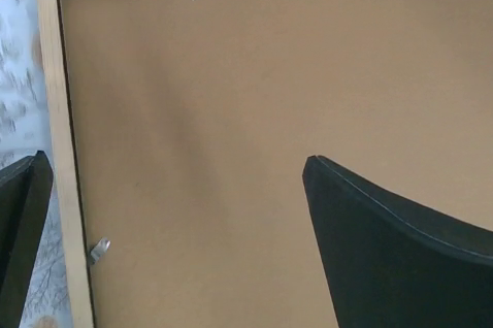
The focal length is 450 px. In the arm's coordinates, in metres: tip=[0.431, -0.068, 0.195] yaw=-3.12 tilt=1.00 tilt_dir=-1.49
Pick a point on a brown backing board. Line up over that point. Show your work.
Brown backing board: pixel (401, 59)
Where the gripper would land: (205, 159)
Offset right in the picture ≈ 0.140 m
Offset up in the picture ≈ 0.069 m
Picture right, in the arm's axes = (cos(yaw), sin(yaw)) = (cos(-3.12), sin(-3.12)) = (-1.000, -0.022)
Picture up, in the arm's axes = (-sin(yaw), cos(yaw)) = (0.022, -1.000)
Move = offset right × picture right + offset up × picture up = 0.140 × (-1.000, -0.022) + 0.069 × (0.022, -1.000) = (-0.138, -0.072) m
New position = tip + move = (0.431, -0.068) + (-0.138, -0.072) = (0.293, -0.140) m
Distance to move = √((-0.138)² + (-0.072)²) = 0.156 m
Lined up to begin with (within 0.02 m)? 0.156 ≥ 0.02, so no
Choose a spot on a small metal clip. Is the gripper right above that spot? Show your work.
Small metal clip: pixel (100, 247)
Where the gripper would land: (205, 159)
Offset right in the picture ≈ -0.077 m
Offset up in the picture ≈ -0.064 m
Picture right, in the arm's axes = (cos(yaw), sin(yaw)) = (cos(-3.12), sin(-3.12)) = (-1.000, -0.022)
Picture up, in the arm's axes = (-sin(yaw), cos(yaw)) = (0.022, -1.000)
Move = offset right × picture right + offset up × picture up = -0.077 × (-1.000, -0.022) + (-0.064) × (0.022, -1.000) = (0.076, 0.066) m
New position = tip + move = (0.431, -0.068) + (0.076, 0.066) = (0.507, -0.002) m
Distance to move = √(0.076² + 0.066²) = 0.101 m
Lined up (within 0.02 m)? 0.101 ≥ 0.02, so no
